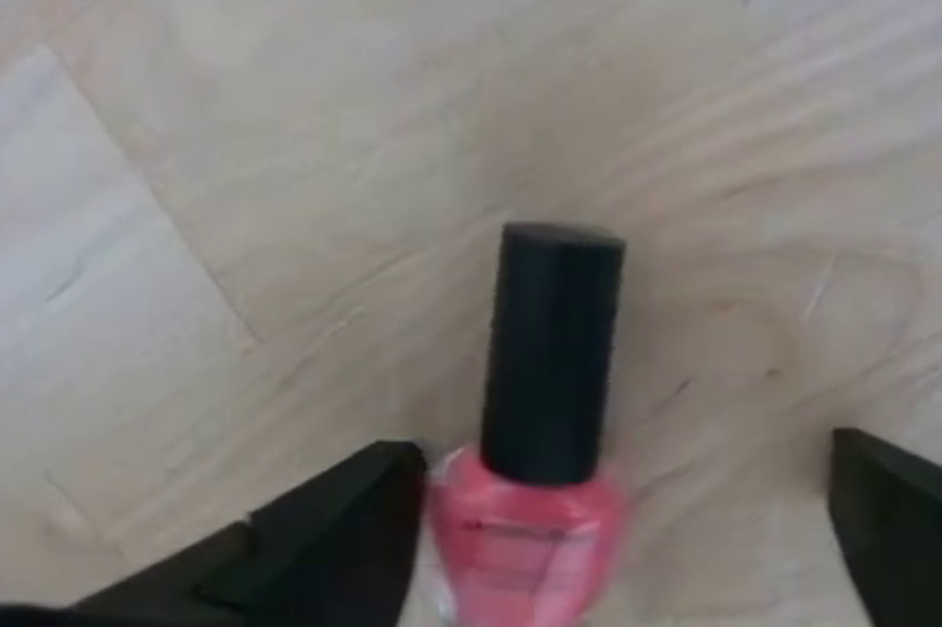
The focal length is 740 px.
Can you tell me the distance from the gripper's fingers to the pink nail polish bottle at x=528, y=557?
Something like 2.6 cm.
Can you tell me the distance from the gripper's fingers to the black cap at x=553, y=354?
Something like 3.2 cm.
